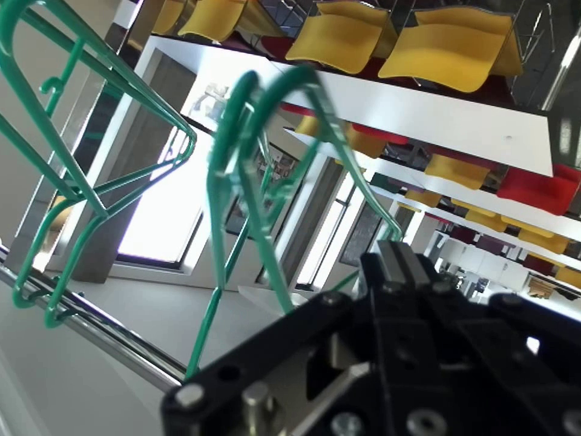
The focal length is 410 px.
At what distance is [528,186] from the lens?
9.403 feet

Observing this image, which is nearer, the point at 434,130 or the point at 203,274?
the point at 434,130

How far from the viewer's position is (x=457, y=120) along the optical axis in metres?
1.977

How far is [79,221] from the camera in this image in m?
3.898

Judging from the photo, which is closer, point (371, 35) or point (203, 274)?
point (371, 35)

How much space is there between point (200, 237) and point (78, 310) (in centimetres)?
494.1

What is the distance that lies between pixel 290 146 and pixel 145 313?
2889mm

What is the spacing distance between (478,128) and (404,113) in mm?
422

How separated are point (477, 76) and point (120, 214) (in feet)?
11.312

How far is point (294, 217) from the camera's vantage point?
6.329 m

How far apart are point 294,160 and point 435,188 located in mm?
2346

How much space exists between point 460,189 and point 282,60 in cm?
196.5

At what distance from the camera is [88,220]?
394.9 cm

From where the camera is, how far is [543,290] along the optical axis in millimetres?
6997

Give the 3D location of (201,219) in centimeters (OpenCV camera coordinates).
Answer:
(-111.0, 1.9, 524.6)

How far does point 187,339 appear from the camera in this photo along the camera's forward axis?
3.889 m

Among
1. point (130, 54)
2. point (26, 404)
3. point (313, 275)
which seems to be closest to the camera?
point (130, 54)

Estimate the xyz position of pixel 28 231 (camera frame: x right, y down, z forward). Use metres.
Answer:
(-0.250, 0.012, 0.410)

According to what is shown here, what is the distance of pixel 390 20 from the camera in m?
1.982

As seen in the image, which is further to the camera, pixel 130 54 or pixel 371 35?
pixel 371 35

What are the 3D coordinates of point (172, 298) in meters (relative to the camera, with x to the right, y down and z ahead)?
(-1.300, 0.898, 4.674)

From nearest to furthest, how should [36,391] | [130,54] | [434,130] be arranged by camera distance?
[130,54]
[36,391]
[434,130]

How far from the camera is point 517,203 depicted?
3.105m
